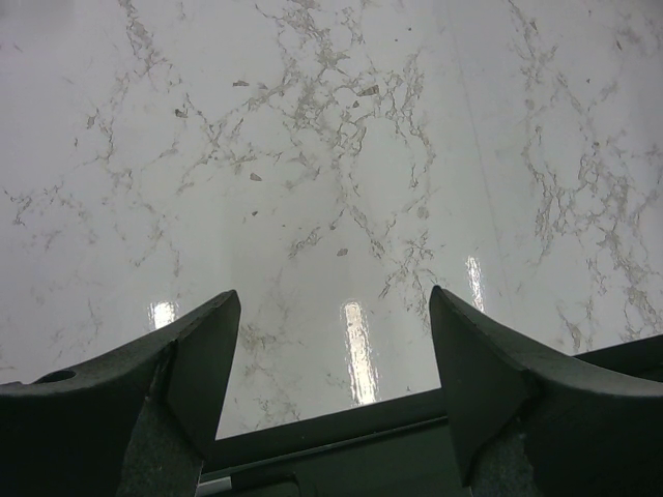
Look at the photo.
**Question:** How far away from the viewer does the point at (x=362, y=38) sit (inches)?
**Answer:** Looks like 16.4 in.

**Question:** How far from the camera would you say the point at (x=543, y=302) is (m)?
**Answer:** About 0.423 m.

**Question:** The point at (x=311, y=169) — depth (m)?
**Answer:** Its depth is about 0.381 m.

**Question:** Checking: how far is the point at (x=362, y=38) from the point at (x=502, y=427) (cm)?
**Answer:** Around 41.9 cm, point to point.

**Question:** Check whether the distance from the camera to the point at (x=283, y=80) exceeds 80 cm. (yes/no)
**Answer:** no

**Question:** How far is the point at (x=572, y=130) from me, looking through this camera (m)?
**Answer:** Estimated at 0.467 m.

